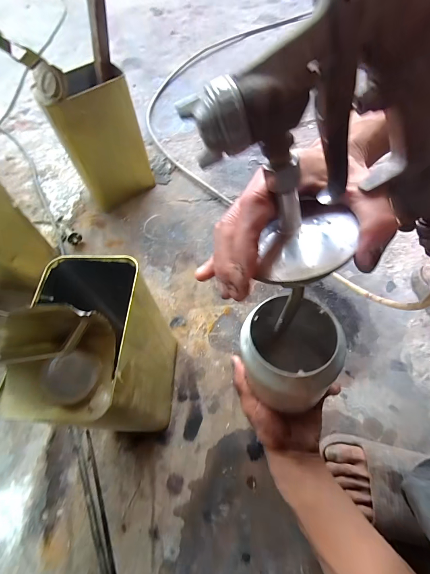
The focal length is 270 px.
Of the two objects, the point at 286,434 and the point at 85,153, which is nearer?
the point at 286,434

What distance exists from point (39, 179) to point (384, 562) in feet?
3.323

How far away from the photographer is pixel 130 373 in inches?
10.79

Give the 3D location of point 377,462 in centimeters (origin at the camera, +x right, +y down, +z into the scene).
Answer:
(22.8, 24.6, 38.1)

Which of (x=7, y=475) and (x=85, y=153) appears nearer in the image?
(x=7, y=475)

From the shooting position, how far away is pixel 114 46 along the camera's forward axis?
1.102 meters

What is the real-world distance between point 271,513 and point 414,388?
319 millimetres

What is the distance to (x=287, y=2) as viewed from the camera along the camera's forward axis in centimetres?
126.6

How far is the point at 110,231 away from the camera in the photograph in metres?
0.679

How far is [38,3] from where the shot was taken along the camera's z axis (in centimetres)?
130.4

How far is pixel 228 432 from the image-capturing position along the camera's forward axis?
1.482 feet

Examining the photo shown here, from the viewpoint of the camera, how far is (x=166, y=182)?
0.758 metres

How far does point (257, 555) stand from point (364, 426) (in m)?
0.247

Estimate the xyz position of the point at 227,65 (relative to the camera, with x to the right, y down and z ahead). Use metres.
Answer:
(0.052, -0.900, 1.106)

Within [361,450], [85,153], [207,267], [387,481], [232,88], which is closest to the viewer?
[232,88]

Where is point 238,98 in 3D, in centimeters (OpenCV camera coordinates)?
(1.1, -8.3, 11.9)

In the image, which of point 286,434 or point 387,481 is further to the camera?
point 387,481

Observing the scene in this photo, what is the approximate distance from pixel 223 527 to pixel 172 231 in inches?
22.35

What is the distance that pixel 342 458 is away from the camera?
40.6cm

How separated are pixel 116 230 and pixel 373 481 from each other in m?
0.692

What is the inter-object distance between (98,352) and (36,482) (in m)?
0.355

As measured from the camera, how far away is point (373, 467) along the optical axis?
14.90 inches

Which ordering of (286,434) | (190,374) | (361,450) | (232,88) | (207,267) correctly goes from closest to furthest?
1. (232,88)
2. (207,267)
3. (286,434)
4. (361,450)
5. (190,374)
